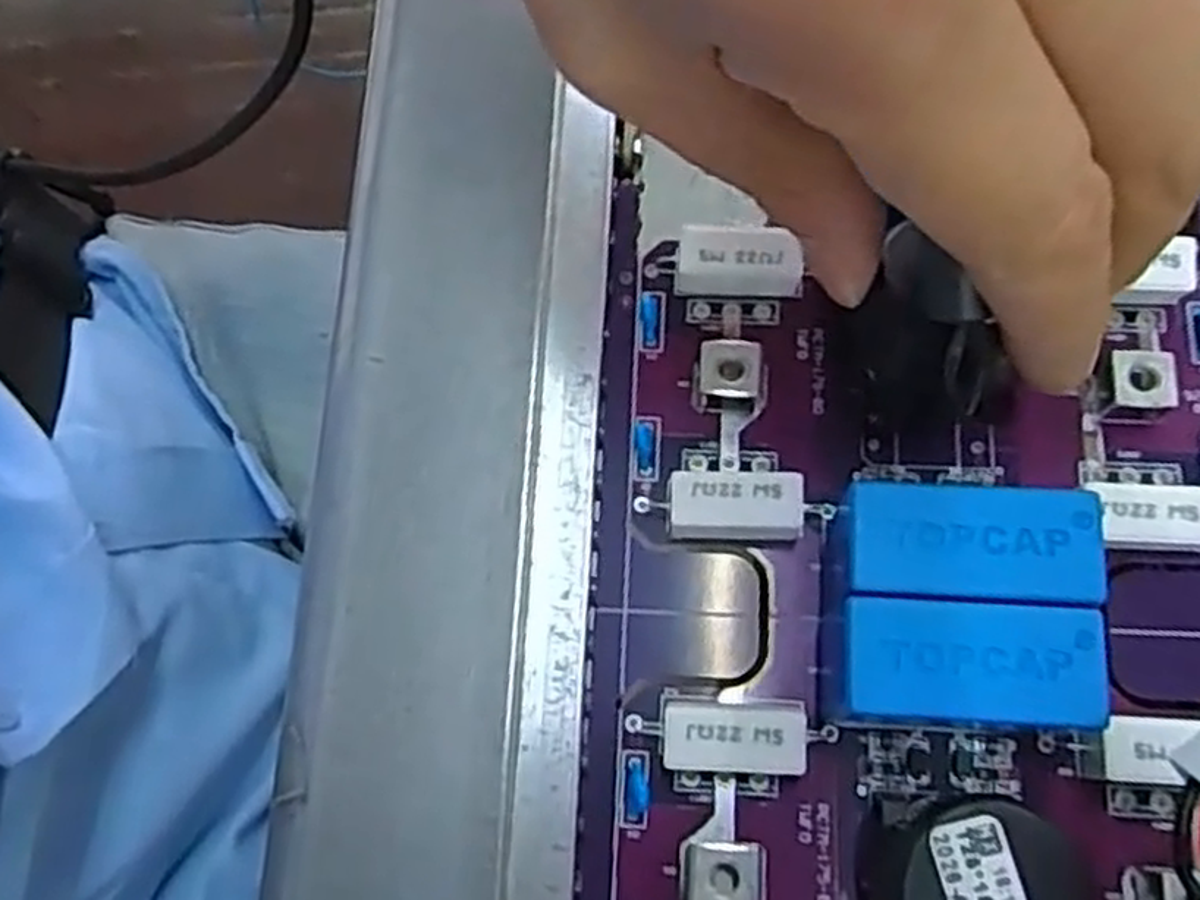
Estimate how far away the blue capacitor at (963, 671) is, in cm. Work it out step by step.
Edges: (821, 658), (1107, 669)
True size ≈ 4.3 cm
Size in the image = √((1107 - 821)² + (669 - 658)²) = 286 px
Focal length ≈ 1070 px
Distance from the camera = focal length · true size / size in the image = 1070 · 4.3 / 286 = 16.1 cm
